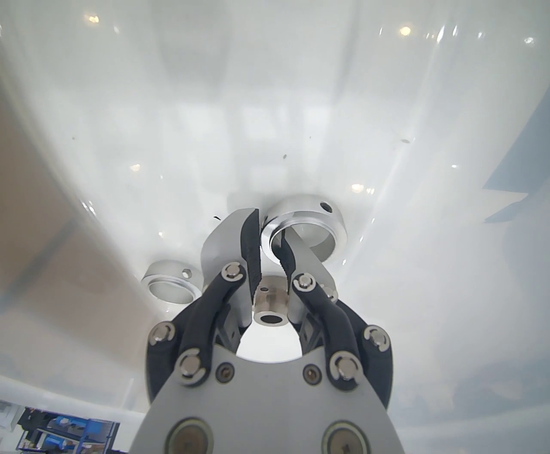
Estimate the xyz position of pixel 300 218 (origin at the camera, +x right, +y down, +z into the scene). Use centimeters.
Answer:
(1.7, -0.6, 10.9)

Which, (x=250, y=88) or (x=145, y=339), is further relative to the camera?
(x=145, y=339)

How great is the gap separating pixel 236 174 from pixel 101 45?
0.236ft

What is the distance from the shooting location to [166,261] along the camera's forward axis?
16.0 centimetres

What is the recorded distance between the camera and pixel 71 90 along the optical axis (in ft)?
0.26

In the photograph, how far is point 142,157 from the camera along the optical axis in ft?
0.33

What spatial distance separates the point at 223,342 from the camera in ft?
0.25

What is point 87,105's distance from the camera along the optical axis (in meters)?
0.08

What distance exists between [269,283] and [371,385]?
11.0 cm

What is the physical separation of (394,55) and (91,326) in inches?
8.98

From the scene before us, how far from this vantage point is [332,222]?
0.11 meters

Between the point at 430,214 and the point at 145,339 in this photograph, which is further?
the point at 145,339

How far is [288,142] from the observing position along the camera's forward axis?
0.09 metres

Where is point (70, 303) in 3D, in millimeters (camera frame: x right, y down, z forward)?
(-125, 47, 122)

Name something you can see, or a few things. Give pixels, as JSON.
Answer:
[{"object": "ring", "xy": [321, 217]}]

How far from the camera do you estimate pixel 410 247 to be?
13.7cm

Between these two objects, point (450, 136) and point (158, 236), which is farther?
point (158, 236)
